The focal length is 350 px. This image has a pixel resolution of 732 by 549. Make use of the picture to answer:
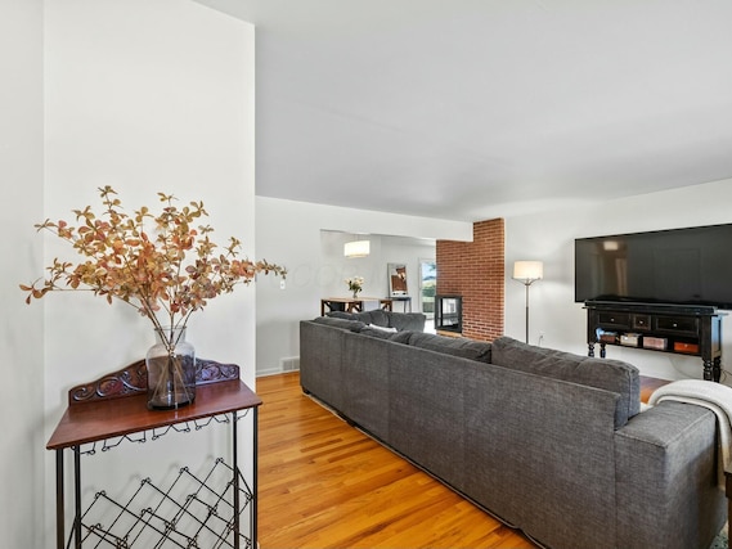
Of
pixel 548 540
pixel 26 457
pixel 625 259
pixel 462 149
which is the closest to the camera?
pixel 26 457

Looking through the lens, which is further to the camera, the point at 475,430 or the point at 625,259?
the point at 625,259

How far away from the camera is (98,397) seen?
3.52 ft

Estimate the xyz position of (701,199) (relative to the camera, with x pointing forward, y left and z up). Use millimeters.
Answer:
(3977, -3610, 806)

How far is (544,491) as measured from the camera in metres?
1.54

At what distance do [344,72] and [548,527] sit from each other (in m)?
2.26

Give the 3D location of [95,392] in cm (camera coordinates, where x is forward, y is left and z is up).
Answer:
(107, 85, -37)

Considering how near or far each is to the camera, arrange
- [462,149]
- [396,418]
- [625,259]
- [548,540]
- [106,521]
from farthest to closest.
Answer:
[625,259] > [462,149] > [396,418] > [548,540] > [106,521]

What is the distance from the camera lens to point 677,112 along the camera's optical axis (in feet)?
7.22

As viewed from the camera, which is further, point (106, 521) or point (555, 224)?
point (555, 224)

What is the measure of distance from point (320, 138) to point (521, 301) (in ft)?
14.3

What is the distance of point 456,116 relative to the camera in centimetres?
220

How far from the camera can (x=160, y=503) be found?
121 cm

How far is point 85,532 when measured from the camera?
112cm

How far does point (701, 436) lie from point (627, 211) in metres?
3.93

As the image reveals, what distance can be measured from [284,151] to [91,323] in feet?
6.65

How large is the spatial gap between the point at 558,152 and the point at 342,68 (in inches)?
78.5

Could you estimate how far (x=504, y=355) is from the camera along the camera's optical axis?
1.79 m

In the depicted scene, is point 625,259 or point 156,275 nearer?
point 156,275

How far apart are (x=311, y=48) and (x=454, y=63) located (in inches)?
26.2

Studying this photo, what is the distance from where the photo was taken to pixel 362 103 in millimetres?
2028

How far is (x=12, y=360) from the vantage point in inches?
33.5

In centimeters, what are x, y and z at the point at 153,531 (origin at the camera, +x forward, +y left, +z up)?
(121, 75, -91)
